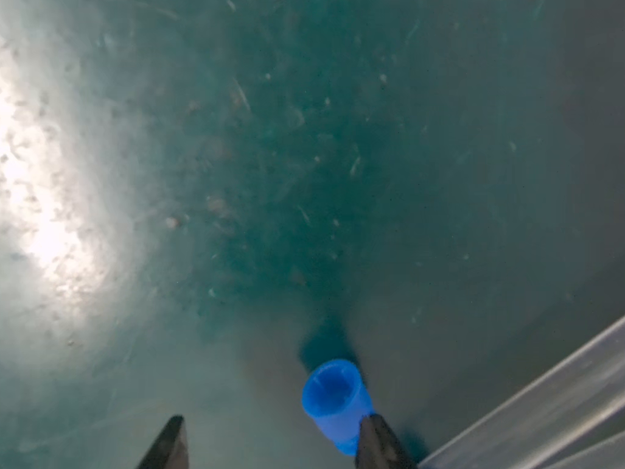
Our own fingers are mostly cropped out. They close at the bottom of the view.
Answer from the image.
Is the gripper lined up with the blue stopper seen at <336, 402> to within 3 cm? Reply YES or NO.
YES.

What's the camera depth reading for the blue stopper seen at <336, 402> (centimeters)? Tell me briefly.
Estimated at 10.7 cm.

